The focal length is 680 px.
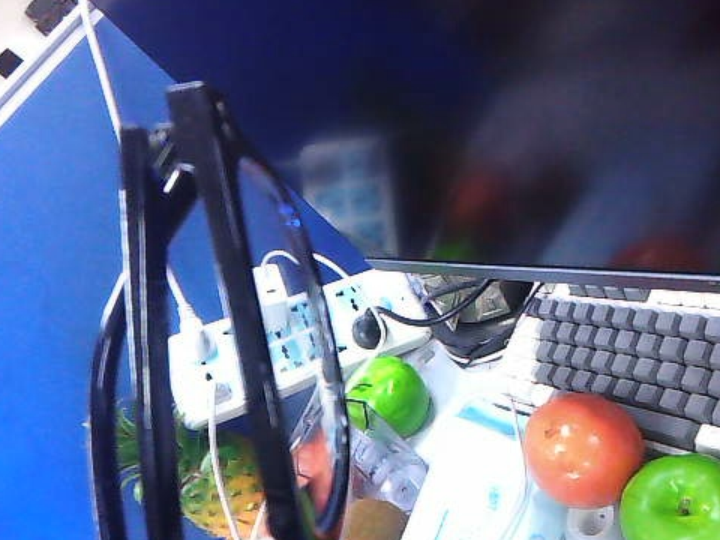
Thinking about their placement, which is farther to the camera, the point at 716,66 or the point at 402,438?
the point at 402,438

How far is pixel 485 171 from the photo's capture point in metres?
0.343

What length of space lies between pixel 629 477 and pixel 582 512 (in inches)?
2.66

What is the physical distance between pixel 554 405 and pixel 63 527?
0.503 m

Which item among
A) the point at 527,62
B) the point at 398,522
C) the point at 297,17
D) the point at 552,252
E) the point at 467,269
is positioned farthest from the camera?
the point at 398,522

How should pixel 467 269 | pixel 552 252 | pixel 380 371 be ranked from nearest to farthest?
pixel 552 252 < pixel 467 269 < pixel 380 371

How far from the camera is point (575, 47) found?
238 millimetres

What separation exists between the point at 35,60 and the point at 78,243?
16.7 cm

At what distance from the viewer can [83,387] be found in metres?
0.679

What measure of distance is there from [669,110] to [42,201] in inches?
22.46

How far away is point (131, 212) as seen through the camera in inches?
3.51

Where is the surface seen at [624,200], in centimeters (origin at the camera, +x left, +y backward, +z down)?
(-11.9, -30.3, -3.1)

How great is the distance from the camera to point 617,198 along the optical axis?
304 millimetres

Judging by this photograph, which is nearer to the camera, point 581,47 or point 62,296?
point 581,47

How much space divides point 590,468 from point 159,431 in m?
0.393

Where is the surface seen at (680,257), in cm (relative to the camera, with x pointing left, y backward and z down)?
(-15.3, -32.0, -0.6)

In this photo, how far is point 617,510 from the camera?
45.9 centimetres

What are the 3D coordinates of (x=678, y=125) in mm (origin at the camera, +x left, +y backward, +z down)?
(-116, -245, -52)

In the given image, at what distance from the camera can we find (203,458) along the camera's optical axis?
26.42 inches

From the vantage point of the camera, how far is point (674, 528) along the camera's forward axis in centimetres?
37.9

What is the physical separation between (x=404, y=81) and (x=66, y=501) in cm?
57.1

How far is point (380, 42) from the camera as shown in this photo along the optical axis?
0.293 metres

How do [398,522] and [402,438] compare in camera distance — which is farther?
[402,438]
